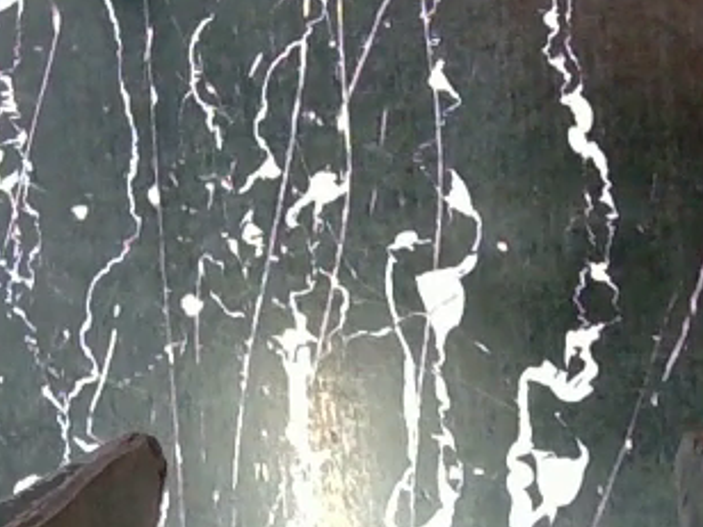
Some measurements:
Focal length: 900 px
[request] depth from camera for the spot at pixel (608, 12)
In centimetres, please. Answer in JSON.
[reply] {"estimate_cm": 24.7}
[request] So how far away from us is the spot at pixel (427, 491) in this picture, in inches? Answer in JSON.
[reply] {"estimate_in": 10.3}
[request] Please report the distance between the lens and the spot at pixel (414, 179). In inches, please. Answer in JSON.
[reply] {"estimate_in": 10.4}
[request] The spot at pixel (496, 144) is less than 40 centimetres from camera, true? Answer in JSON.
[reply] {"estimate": true}
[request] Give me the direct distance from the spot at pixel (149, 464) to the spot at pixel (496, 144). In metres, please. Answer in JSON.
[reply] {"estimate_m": 0.149}
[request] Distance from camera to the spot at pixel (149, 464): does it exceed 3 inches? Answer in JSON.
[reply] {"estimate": true}
